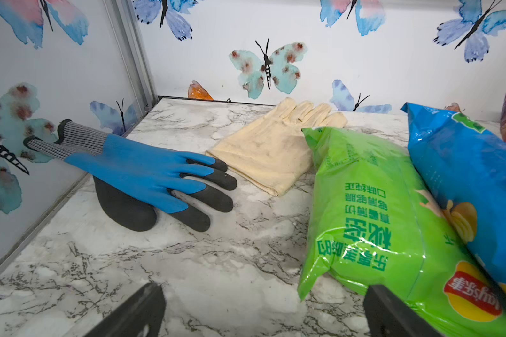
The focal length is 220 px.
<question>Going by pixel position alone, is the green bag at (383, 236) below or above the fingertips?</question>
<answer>above</answer>
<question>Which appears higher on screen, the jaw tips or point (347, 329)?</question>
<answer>the jaw tips</answer>
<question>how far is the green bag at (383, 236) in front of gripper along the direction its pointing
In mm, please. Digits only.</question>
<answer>52</answer>
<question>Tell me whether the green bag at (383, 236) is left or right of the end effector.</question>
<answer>right</answer>
